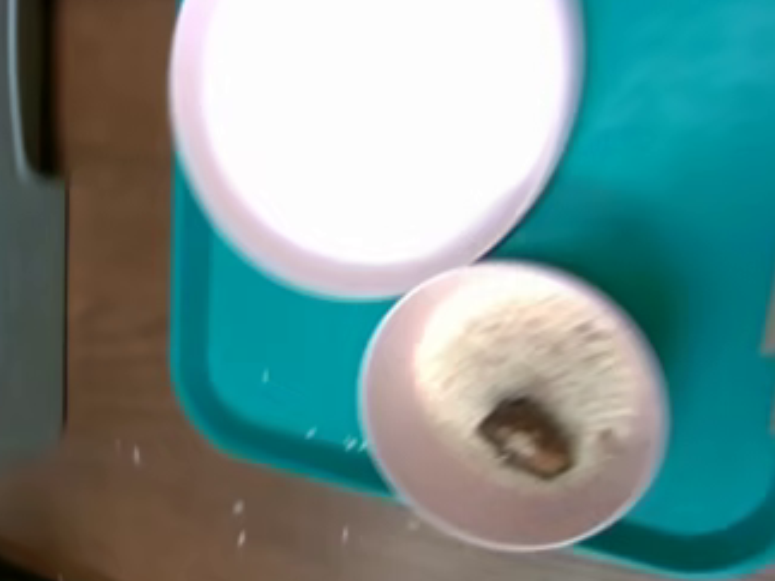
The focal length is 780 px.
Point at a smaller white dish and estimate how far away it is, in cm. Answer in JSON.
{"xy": [509, 512], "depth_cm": 34.3}
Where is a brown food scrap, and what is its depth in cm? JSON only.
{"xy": [521, 433], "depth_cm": 33.1}
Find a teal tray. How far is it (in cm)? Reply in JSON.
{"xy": [658, 217], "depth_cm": 31.2}
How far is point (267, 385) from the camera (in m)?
0.416
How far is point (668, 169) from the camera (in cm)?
30.7
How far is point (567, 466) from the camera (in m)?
0.334
